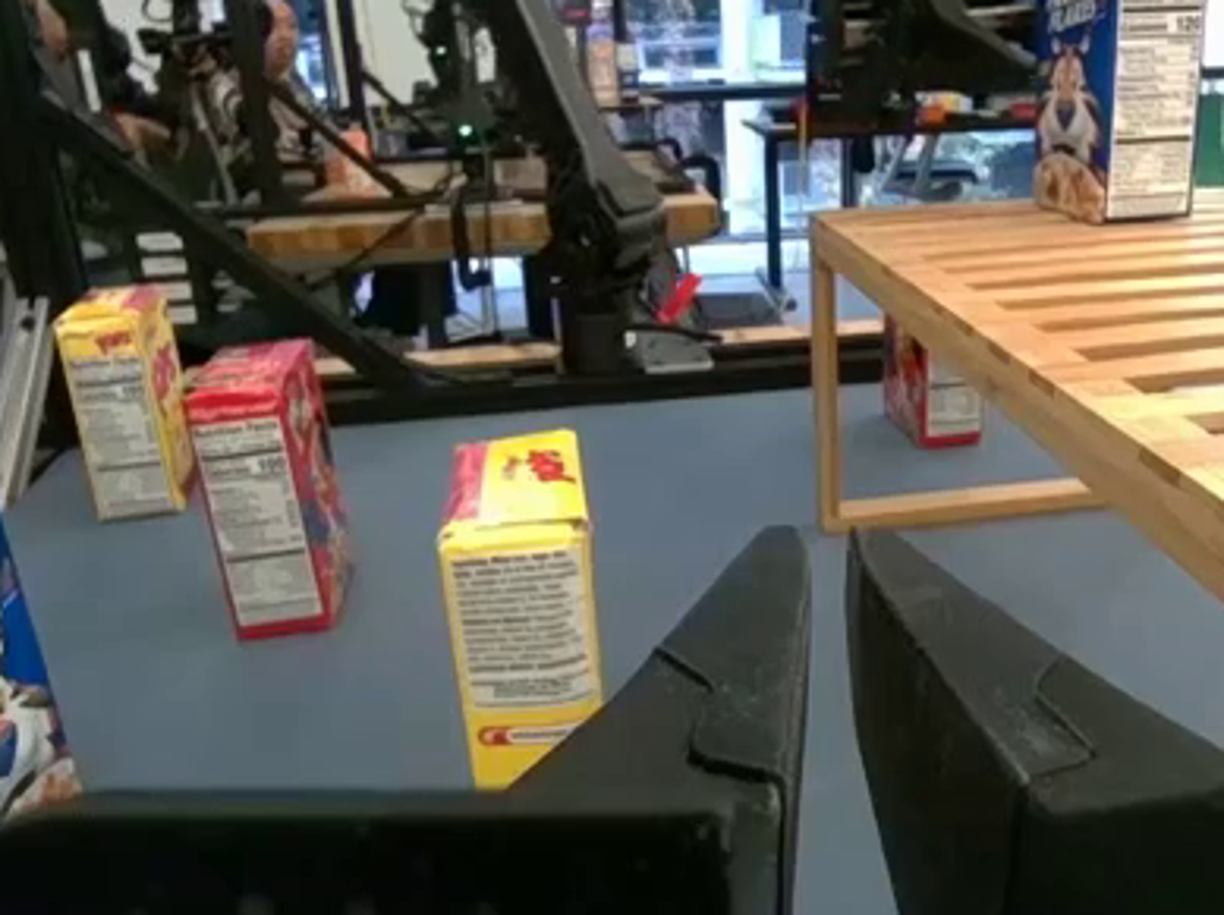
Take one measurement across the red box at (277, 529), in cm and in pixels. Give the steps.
True span ≈ 13.2 cm
Opposite edges: (243, 346), (296, 630)
Span in pixels = √((296 − 243)² + (630 − 346)²) = 289 px
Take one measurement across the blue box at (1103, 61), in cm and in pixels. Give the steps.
True span ≈ 6.6 cm
Opposite edges: (1041, 57), (1198, 69)
Span in pixels = √((1198 − 1041)² + (69 − 57)²) = 157 px
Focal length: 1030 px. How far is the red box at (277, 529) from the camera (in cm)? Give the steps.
Depth = focal length × true span / span in pixels = 1030 × 13.2 / 289 = 47.0 cm
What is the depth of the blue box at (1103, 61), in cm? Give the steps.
Depth = focal length × true span / span in pixels = 1030 × 6.6 / 157 = 43.3 cm
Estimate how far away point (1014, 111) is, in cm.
51.7
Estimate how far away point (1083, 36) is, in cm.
42.6
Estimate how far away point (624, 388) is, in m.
0.773
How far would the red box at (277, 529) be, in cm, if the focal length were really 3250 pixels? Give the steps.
Depth = focal length × true span / span in pixels = 3250 × 13.2 / 289 = 148.4 cm
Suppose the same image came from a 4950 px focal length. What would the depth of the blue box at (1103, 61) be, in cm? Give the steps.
Depth = focal length × true span / span in pixels = 4950 × 6.6 / 157 = 208.1 cm
